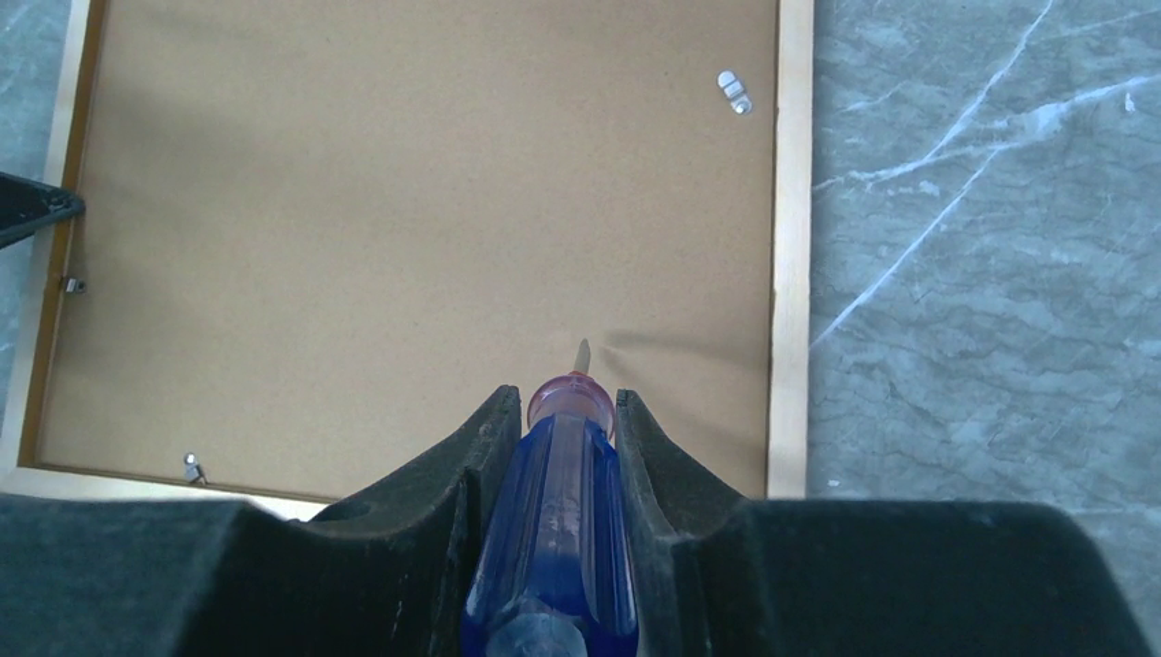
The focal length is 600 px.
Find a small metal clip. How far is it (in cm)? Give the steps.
Position in the image: (731, 85)
Endpoints: (722, 71), (748, 113)
Apparent span = sqrt((748 - 722)**2 + (113 - 71)**2) = 49 px
Real span ~ 2.5 cm
Distance = focal length * real span / apparent span = 600 * 2.5 / 49 = 30.6 cm
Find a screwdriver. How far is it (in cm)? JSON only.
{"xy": [549, 596], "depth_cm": 8.2}
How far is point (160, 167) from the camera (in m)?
0.349
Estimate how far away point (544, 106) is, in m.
0.301
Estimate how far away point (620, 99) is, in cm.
29.5
